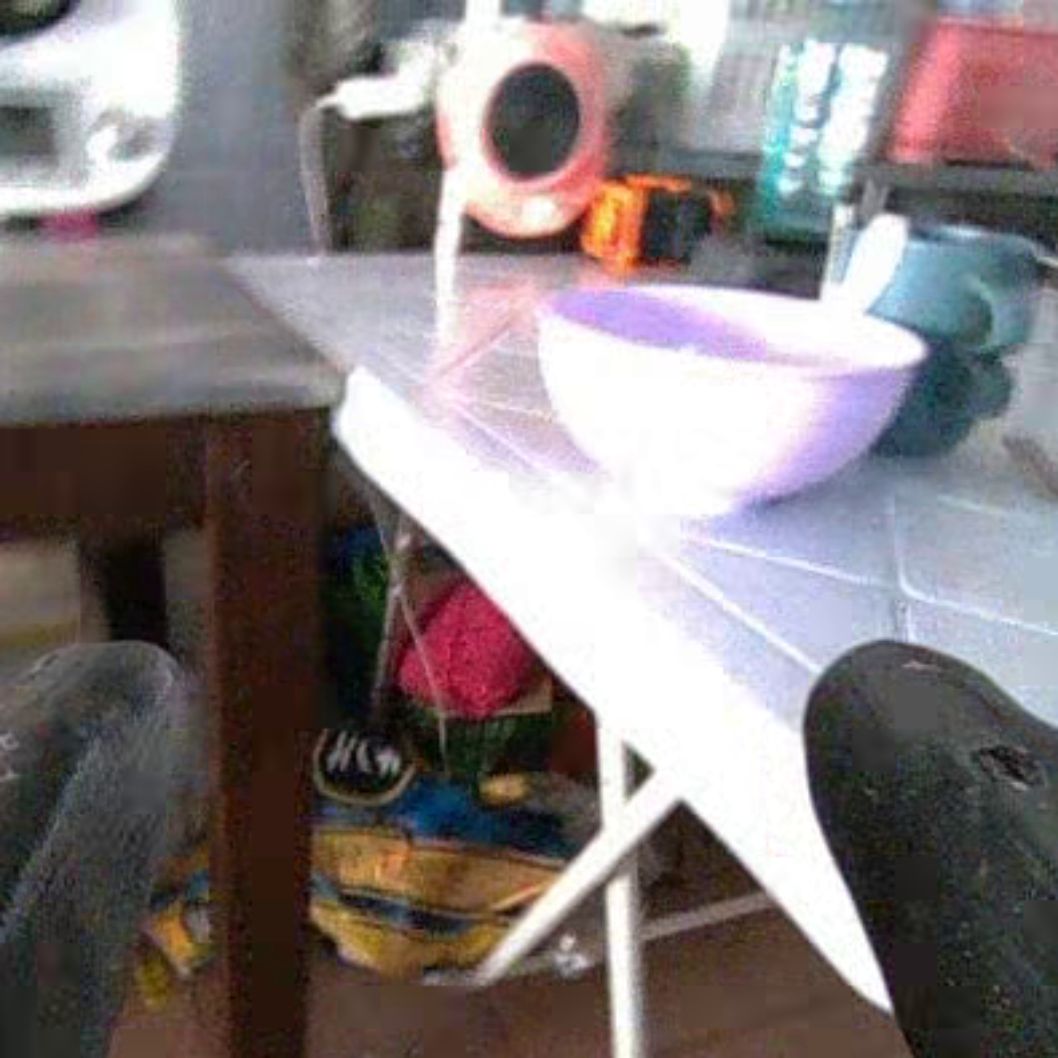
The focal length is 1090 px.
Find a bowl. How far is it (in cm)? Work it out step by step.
Pixel: (719, 400)
Edge pixels: (553, 401), (898, 401)
Size in pixels = 898 - 553 = 345 px
Actual size ~ 11.9 cm
Distance from the camera = focal length * actual size / size in pixels = 1090 * 11.9 / 345 = 37.6 cm
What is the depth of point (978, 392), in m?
0.44
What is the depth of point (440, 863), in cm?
92.6
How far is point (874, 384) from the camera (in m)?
0.35
